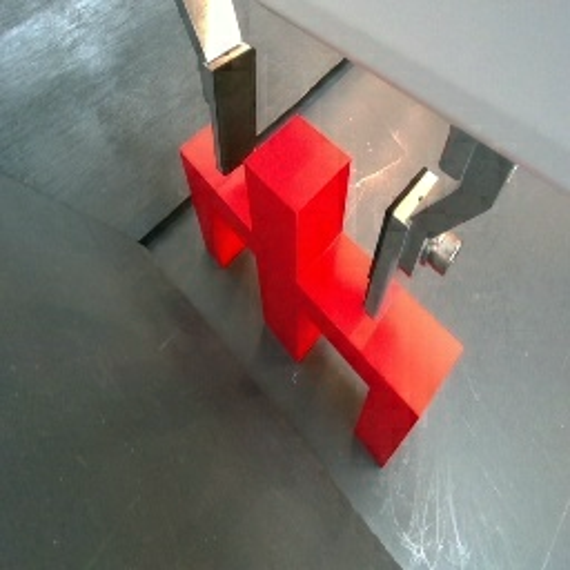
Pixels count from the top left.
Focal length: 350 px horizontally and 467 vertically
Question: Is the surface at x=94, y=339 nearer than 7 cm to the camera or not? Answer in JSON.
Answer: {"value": false}

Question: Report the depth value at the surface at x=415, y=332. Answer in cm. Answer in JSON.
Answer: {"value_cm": 14.0}

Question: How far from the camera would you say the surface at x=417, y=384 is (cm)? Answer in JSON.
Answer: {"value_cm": 13.2}

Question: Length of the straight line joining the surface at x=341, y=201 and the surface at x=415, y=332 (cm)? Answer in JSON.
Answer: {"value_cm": 5.0}

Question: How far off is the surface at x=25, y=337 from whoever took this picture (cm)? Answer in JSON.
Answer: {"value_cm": 12.9}

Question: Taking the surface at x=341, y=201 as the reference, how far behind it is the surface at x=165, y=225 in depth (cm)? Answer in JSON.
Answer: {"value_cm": 10.8}

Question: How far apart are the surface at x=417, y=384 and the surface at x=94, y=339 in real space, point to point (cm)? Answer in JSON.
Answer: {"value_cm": 13.3}

